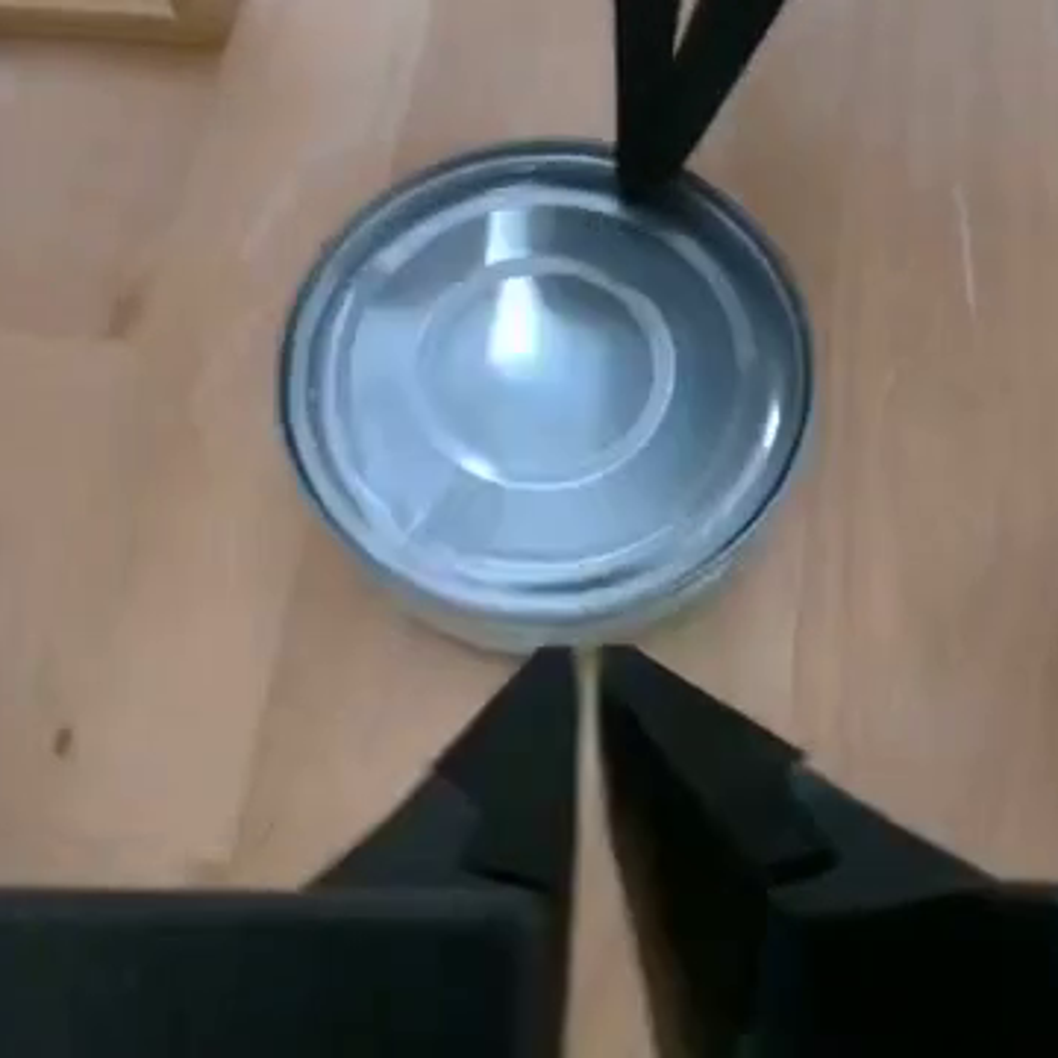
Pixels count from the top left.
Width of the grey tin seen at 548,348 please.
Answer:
8.3 cm
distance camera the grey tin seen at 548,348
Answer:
15.4 cm
